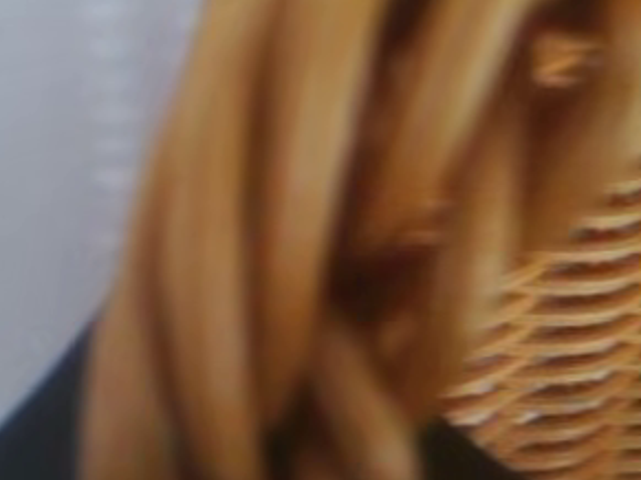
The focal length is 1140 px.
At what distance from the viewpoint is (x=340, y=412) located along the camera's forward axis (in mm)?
90

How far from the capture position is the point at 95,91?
16.0 centimetres

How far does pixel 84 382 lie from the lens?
95 mm

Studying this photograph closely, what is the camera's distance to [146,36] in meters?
0.159

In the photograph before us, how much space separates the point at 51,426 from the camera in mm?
87

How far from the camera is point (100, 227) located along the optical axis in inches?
6.71

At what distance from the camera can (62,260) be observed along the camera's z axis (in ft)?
0.561

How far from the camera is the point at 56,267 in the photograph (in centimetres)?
17.1

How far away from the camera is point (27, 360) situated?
0.177m
